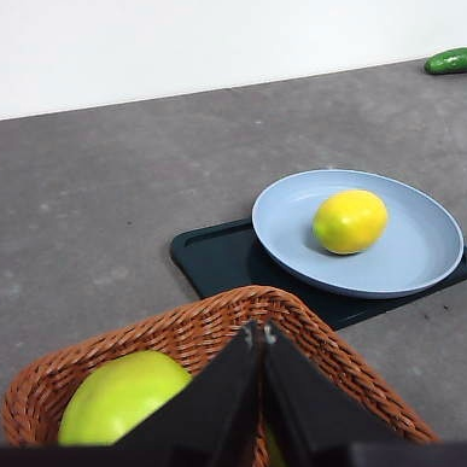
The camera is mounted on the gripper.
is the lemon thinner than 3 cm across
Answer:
no
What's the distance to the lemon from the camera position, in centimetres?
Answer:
approximately 49.3 cm
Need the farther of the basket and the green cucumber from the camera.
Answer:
the green cucumber
